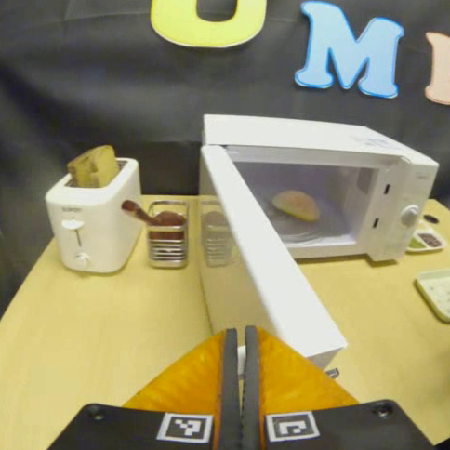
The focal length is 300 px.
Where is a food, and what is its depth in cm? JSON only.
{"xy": [296, 205], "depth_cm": 67.3}
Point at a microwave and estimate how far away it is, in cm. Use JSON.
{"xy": [266, 155], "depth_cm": 46.0}
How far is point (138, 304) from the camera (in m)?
0.454
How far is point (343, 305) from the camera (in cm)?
48.7
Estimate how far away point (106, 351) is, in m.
0.350
